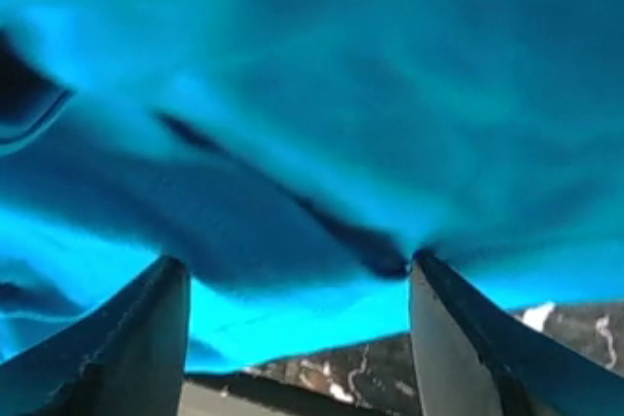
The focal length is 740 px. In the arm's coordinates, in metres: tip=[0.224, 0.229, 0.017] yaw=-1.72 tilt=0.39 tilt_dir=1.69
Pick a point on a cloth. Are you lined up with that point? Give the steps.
Cloth: at (280, 0)
Where the gripper would land: (302, 258)
Gap right in the image ≈ -0.002 m
Gap up in the image ≈ 0.069 m
Image right, in the arm's axes = (cos(yaw), sin(yaw)) = (cos(-1.72), sin(-1.72)) = (-0.149, -0.989)
Image up, in the arm's axes = (-sin(yaw), cos(yaw)) = (0.989, -0.149)
Move = gap right × image right + gap up × image up = -0.002 × (-0.149, -0.989) + 0.069 × (0.989, -0.149) = (0.069, -0.008) m
Target = tip + move = (0.224, 0.229) + (0.069, -0.008) = (0.293, 0.221) m
Distance to move = √(0.069² + (-0.008)²) = 0.069 m
Lined up (within 0.02 m)? 0.069 ≥ 0.02, so no
